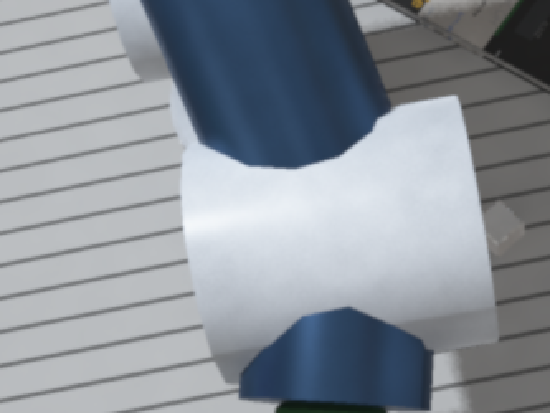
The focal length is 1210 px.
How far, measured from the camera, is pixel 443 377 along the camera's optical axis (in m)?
0.77

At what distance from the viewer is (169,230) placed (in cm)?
85.0

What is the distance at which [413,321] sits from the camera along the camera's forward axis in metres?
0.48

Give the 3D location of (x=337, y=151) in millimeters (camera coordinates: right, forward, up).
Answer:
(25, 483, 22)

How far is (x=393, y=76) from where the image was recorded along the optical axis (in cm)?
86.6

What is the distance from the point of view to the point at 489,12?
860 mm

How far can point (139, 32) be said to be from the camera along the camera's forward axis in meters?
0.68

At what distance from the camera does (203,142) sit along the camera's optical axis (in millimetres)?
514

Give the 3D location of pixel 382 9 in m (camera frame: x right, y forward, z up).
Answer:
(0.078, 0.890, 0.143)

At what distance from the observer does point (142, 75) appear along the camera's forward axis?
2.329 feet

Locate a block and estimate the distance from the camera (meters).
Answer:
[501,228], 0.781 meters
